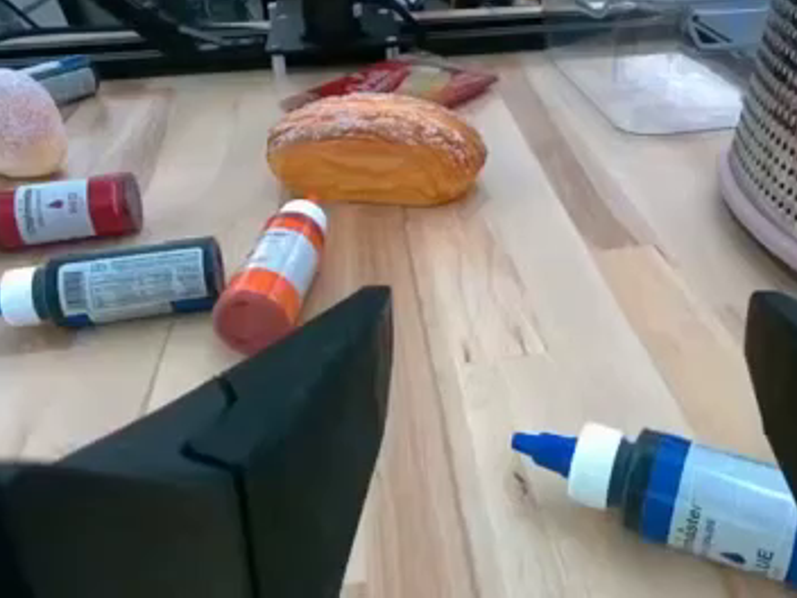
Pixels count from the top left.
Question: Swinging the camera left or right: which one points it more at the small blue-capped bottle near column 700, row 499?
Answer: Right.

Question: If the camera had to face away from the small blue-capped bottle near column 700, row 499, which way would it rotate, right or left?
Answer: Left.

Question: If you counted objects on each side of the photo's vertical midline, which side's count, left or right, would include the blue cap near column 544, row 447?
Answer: Right.

